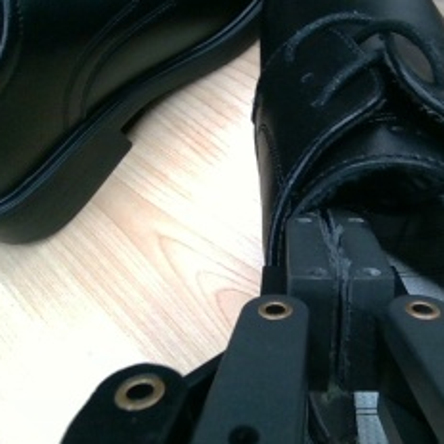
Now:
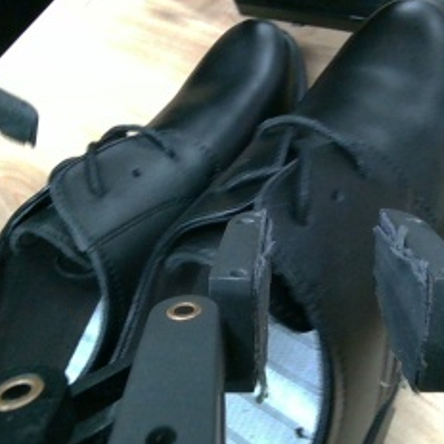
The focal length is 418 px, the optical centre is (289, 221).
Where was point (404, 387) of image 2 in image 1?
hidden
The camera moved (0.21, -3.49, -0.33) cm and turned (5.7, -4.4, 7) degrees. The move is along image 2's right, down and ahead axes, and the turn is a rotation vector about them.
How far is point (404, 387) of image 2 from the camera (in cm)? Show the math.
Same point in image 1: hidden, so can't triangulate
Depth by eye: about 18.0 cm
